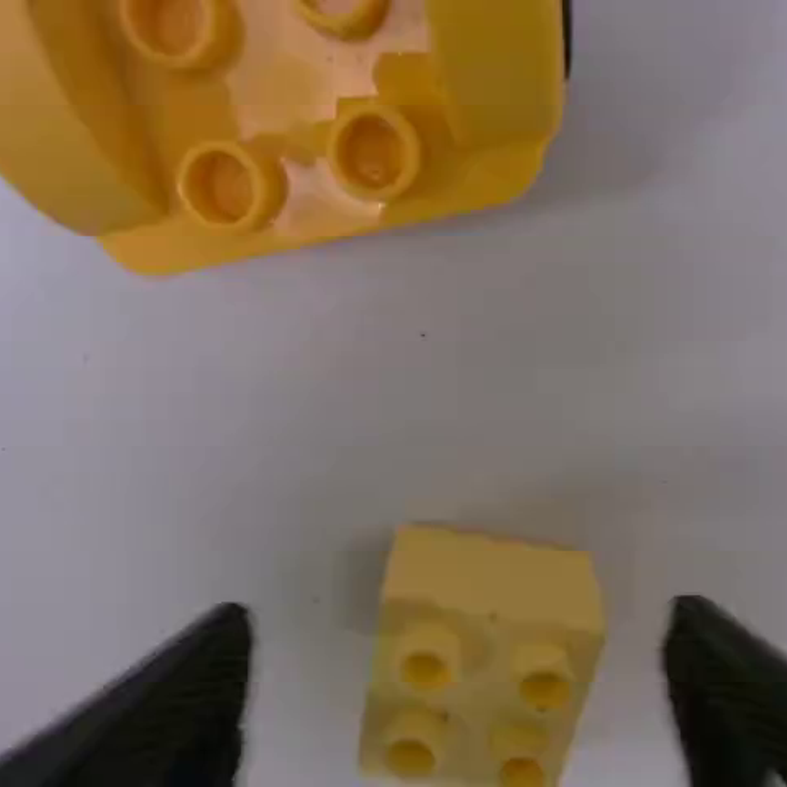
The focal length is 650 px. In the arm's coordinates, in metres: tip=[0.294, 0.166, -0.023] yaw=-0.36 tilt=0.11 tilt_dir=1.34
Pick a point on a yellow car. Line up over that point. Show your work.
Yellow car: pixel (318, 207)
Spot straight below the gripper: (464, 636)
Error right in the picture ≈ -0.015 m
Error up in the picture ≈ 0.062 m
Picture right, in the arm's axes = (cos(yaw), sin(yaw)) = (cos(-0.36), sin(-0.36)) = (0.936, -0.352)
Picture up, in the arm's axes = (-sin(yaw), cos(yaw)) = (0.352, 0.936)
Move = error right · picture right + error up · picture up = -0.015 · (0.936, -0.352) + 0.062 · (0.352, 0.936) = (0.008, 0.063) m
Target = tip + move = (0.294, 0.166) + (0.008, 0.063) = (0.302, 0.229) m
Distance to move = √(0.008² + 0.063²) = 0.064 m
Lined up before moving (within 0.02 m)? 0.064 ≥ 0.02, so no
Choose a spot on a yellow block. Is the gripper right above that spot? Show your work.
Yellow block: pixel (487, 576)
Spot straight below the gripper: (464, 636)
Error right in the picture ≈ 0.003 m
Error up in the picture ≈ 0.009 m
Picture right, in the arm's axes = (cos(yaw), sin(yaw)) = (cos(-0.36), sin(-0.36)) = (0.936, -0.352)
Picture up, in the arm's axes = (-sin(yaw), cos(yaw)) = (0.352, 0.936)
Move = error right · picture right + error up · picture up = 0.003 · (0.936, -0.352) + 0.009 · (0.352, 0.936) = (0.006, 0.007) m
Target = tip + move = (0.294, 0.166) + (0.006, 0.007) = (0.300, 0.173) m
Distance to move = √(0.006² + 0.007²) = 0.009 m
Lined up (within 0.02 m)? 0.009 < 0.02, so yes
